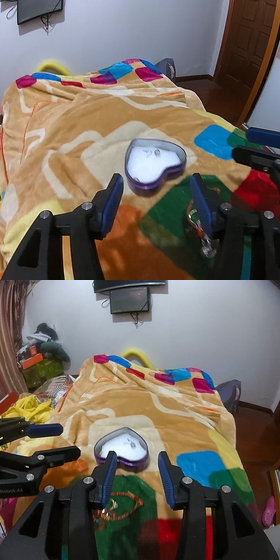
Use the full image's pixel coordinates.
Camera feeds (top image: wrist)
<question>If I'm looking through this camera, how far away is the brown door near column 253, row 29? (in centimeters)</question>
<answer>Around 101.2 cm.</answer>
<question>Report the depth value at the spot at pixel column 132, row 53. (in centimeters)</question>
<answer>133.9 cm from the camera.</answer>
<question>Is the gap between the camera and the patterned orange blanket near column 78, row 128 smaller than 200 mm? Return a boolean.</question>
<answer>False</answer>
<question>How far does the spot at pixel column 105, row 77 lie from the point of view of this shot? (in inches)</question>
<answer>Approximately 27.0 in.</answer>
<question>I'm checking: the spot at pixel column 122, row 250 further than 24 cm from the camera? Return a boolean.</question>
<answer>False</answer>
